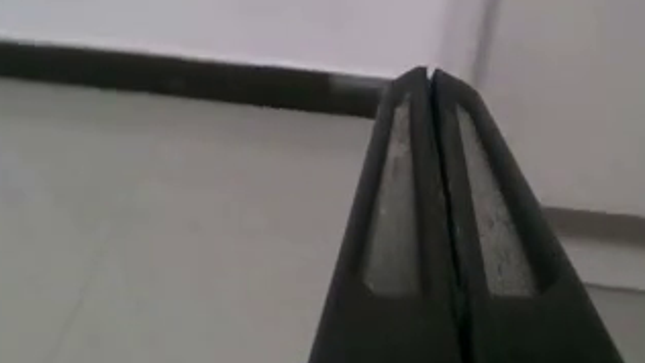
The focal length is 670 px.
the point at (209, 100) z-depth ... 33 inches.
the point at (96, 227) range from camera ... 28 inches.
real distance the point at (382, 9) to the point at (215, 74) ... 9 inches.
